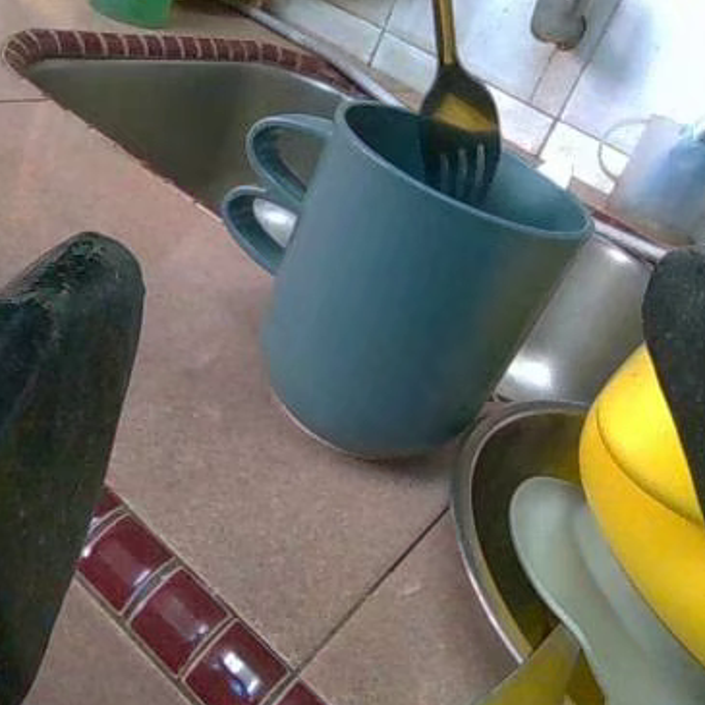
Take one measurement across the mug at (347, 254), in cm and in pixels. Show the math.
Actual span ≈ 10.1 cm
Endpoints: (238, 187), (513, 356)
Span in the image = √((513 − 238)² + (356 − 187)²) = 323 px
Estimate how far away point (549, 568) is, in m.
0.20
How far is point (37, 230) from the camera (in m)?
0.30
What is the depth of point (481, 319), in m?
0.22
